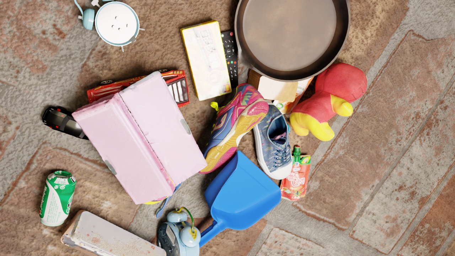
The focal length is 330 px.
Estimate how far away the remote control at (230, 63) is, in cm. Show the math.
Edge pixels: (226, 31), (237, 85)
Actual size across the line of sight ≈ 12.1 cm
Size in pixels = sqrt((237 - 226)^2 + (85 - 31)^2) = 55 px
Distance from the camera = focal length * actual size / size in pixels = 330 * 12.1 / 55 = 72.6 cm
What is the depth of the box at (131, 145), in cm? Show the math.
Edge pixels: (115, 93), (170, 196)
Actual size across the line of sight ≈ 22.1 cm
Size in pixels = sqrt((170 - 115)^2 + (196 - 93)^2) = 117 px
Distance from the camera = focal length * actual size / size in pixels = 330 * 22.1 / 117 = 62.3 cm
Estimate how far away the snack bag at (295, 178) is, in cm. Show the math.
Edge pixels: (299, 145), (282, 198)
Actual size across the line of sight ≈ 15.2 cm
Size in pixels = sqrt((299 - 282)^2 + (198 - 145)^2) = 56 px
Distance from the camera = focal length * actual size / size in pixels = 330 * 15.2 / 56 = 89.6 cm
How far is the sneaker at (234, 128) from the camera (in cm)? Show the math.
Edge pixels: (262, 96), (199, 173)
Actual size across the line of sight ≈ 22.0 cm
Size in pixels = sqrt((262 - 199)^2 + (173 - 96)^2) = 99 px
Distance from the camera = focal length * actual size / size in pixels = 330 * 22.0 / 99 = 73.3 cm
